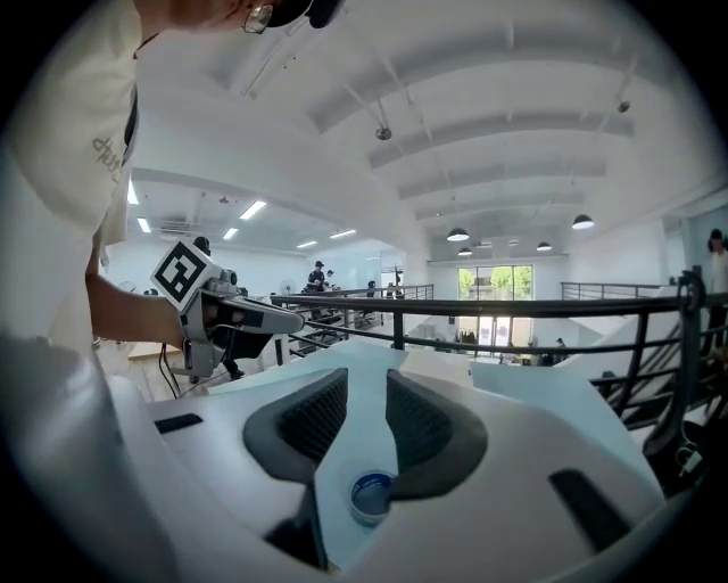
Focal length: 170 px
nearer to lens (pixel [374, 235] / pixel [334, 215]): Pixel [334, 215]
point-to-point distance pixel [334, 215]–pixel [501, 323]: 7.71 m
pixel [480, 166] distance from pixel [395, 149]: 2.07 m
measured depth of pixel [501, 323]: 6.20 m
depth to pixel [480, 166]: 3.06 m
pixel [366, 179] z-depth: 3.39 m
camera proximity pixel [395, 149] vs pixel [454, 312]: Pixel [454, 312]
real distance pixel [454, 312] to pixel [374, 235]: 3.16 m
